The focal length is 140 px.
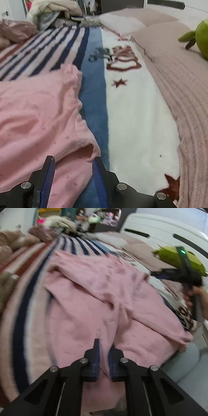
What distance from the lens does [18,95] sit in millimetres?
272

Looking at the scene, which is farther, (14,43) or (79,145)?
(14,43)

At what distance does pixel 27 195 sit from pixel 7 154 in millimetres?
111

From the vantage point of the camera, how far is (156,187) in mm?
138

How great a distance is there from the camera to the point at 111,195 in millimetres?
66

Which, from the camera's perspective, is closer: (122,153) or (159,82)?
(122,153)

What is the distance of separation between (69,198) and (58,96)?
7.18 inches

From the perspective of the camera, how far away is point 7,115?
0.663ft

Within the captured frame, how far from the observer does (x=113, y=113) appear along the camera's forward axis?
0.236 meters

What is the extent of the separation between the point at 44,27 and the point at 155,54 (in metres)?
1.518

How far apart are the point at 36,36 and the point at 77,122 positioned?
91.3cm

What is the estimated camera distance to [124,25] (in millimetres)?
648

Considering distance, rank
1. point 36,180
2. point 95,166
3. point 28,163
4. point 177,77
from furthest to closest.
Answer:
1. point 177,77
2. point 28,163
3. point 95,166
4. point 36,180

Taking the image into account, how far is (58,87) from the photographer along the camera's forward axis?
272mm

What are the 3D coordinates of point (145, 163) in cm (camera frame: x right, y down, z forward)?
(6.0, 7.5, 16.5)

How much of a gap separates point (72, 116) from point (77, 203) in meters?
0.127

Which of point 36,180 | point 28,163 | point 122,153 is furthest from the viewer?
point 122,153

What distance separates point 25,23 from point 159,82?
37.36 inches

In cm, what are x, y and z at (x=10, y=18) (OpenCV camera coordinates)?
(-176.4, -195.9, 197.8)

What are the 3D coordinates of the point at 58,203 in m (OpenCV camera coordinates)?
(-0.043, 0.106, 0.110)

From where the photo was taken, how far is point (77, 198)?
5.02 inches

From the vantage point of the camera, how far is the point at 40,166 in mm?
140
